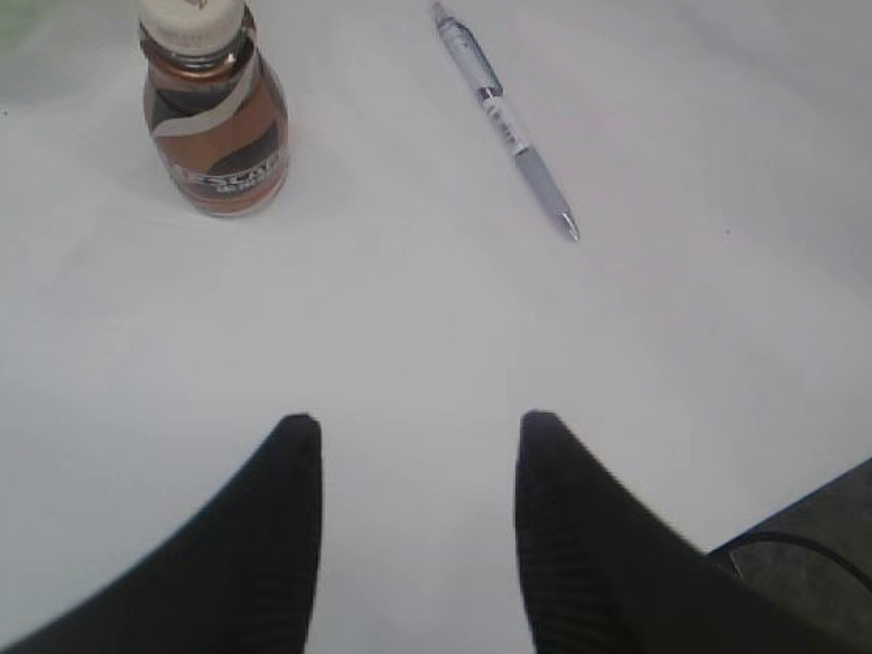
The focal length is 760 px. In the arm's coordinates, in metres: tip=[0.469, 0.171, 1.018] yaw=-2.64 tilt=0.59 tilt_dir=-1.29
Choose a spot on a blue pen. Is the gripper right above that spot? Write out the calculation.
Blue pen: pixel (508, 123)
Spot straight below the gripper: (333, 440)
Offset right in the picture ≈ 0.088 m
Offset up in the picture ≈ 0.166 m
Picture right, in the arm's axes = (cos(yaw), sin(yaw)) = (cos(-2.64), sin(-2.64)) = (-0.877, -0.481)
Picture up, in the arm's axes = (-sin(yaw), cos(yaw)) = (0.481, -0.877)
Move = offset right · picture right + offset up · picture up = 0.088 · (-0.877, -0.481) + 0.166 · (0.481, -0.877) = (0.003, -0.188) m
New position = tip + move = (0.469, 0.171) + (0.003, -0.188) = (0.472, -0.017) m
Length of the move = √(0.003² + (-0.188)²) = 0.188 m
Lined up (within 0.02 m)? 0.188 ≥ 0.02, so no
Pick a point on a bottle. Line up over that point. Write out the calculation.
Bottle: pixel (212, 92)
Spot straight below the gripper: (333, 440)
Offset right in the picture ≈ -0.052 m
Offset up in the picture ≈ 0.121 m
Picture right, in the arm's axes = (cos(yaw), sin(yaw)) = (cos(-2.64), sin(-2.64)) = (-0.877, -0.481)
Picture up, in the arm's axes = (-sin(yaw), cos(yaw)) = (0.481, -0.877)
Move = offset right · picture right + offset up · picture up = -0.052 · (-0.877, -0.481) + 0.121 · (0.481, -0.877) = (0.104, -0.081) m
New position = tip + move = (0.469, 0.171) + (0.104, -0.081) = (0.573, 0.090) m
Length of the move = √(0.104² + (-0.081)²) = 0.132 m
Lined up already (within 0.02 m)? 0.132 ≥ 0.02, so no
